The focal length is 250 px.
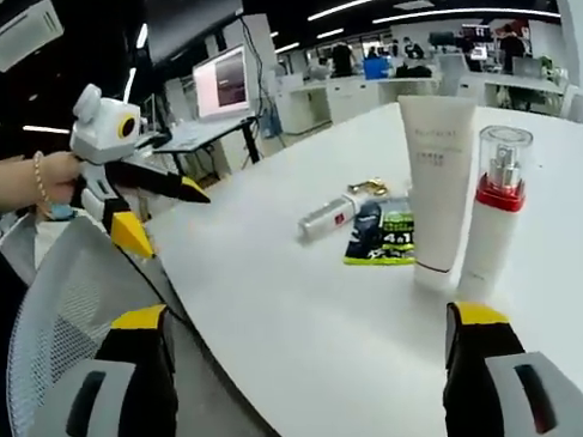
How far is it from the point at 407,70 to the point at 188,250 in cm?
271.8

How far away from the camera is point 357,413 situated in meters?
0.151

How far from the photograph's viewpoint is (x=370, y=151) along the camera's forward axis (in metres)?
0.600

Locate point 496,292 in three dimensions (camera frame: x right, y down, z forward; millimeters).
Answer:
(207, 82, 190)

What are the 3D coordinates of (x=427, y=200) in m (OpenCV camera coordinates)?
(0.110, -0.013, 0.184)

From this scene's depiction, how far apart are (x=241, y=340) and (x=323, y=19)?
6.273 m

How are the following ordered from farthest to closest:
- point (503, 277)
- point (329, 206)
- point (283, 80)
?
point (283, 80)
point (329, 206)
point (503, 277)

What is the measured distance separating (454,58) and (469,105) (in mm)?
3517

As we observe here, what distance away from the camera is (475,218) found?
15.0 centimetres

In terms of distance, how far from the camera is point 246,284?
1.044 feet

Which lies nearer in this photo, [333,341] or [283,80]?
[333,341]

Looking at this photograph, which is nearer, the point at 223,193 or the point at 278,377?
the point at 278,377

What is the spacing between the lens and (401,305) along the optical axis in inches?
8.95

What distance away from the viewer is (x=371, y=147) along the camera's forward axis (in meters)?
0.617

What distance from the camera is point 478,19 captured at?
3085 mm

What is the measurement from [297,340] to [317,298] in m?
0.056

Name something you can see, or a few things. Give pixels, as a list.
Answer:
- mesh office chair (73,304)

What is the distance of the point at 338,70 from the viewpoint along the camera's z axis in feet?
13.804
